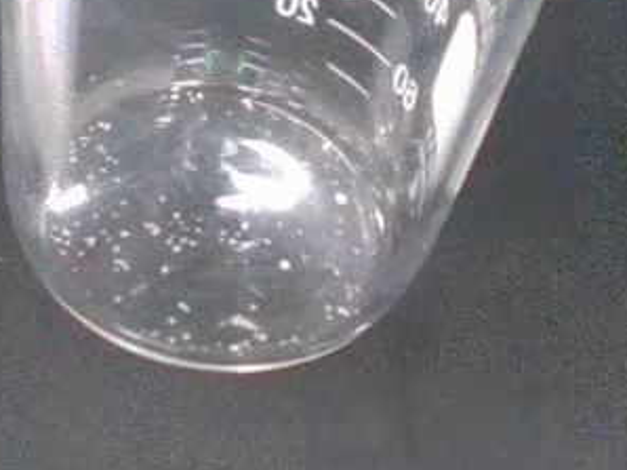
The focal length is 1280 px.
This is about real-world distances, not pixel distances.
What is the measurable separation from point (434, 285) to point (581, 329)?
44 mm

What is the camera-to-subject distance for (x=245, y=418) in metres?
0.339

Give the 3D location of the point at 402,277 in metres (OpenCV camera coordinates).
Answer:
(0.026, 0.012, 0.381)

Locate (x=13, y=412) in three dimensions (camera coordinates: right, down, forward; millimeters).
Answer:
(-77, 46, 325)

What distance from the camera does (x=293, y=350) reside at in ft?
1.166

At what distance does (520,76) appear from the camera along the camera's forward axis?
18.41 inches

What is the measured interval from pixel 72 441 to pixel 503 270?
14.7 centimetres

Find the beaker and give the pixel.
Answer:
(236, 129)

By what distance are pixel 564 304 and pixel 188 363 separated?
119 millimetres

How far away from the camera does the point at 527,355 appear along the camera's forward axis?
0.376 m

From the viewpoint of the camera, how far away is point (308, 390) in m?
0.350

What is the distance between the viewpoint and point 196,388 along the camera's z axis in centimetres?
34.3

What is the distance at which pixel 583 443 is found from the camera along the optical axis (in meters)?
0.358

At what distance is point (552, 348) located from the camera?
1.246 ft

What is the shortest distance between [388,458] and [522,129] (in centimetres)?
15.2
